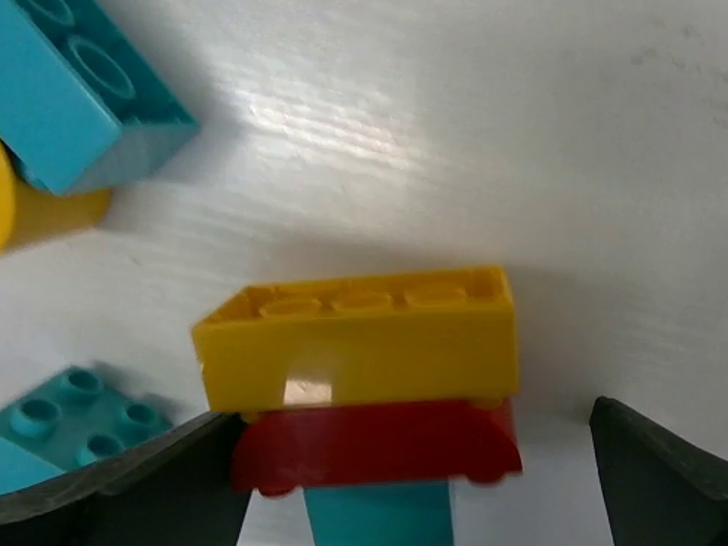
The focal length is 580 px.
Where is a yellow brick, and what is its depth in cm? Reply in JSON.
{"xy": [421, 334], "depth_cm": 10.8}
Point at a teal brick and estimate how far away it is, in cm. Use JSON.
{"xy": [73, 422], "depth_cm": 13.6}
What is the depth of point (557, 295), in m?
0.141
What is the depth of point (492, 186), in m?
0.133
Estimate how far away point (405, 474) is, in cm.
11.5
